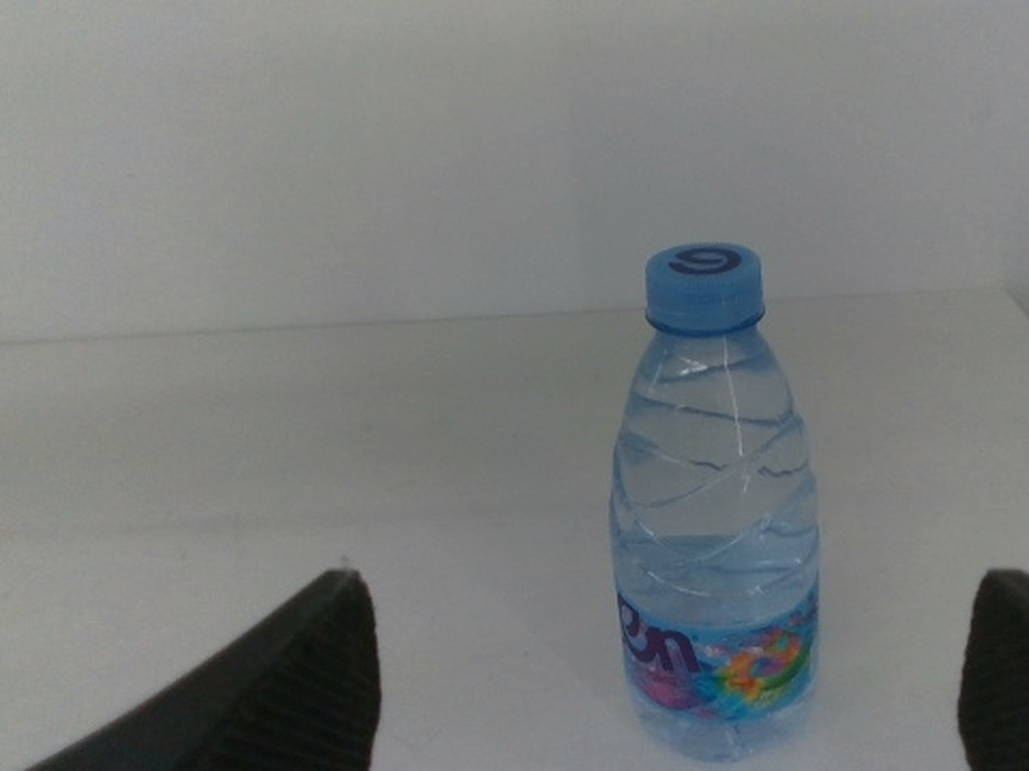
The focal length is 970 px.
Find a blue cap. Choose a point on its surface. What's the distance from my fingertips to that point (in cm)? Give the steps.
Where the fingertips would meet: pixel (673, 642), depth: about 11.9 cm
Blue cap: pixel (702, 275), depth: about 24.9 cm
Ahead = object depth - fingertip depth = 24.9 - 11.9 = 13.0 cm
Right of the fingertips: about 1.4 cm
Down from the fingertips: about -6.0 cm
Distance = sqrt(ahead^2 + right^2 + down^2) = sqrt(13.0^2 + 1.4^2 + (-6.0)^2) = 14.4 cm
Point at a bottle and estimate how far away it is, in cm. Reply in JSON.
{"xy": [712, 493], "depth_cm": 26.8}
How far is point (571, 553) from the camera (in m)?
0.420
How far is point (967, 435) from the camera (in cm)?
48.8
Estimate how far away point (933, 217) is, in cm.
61.6
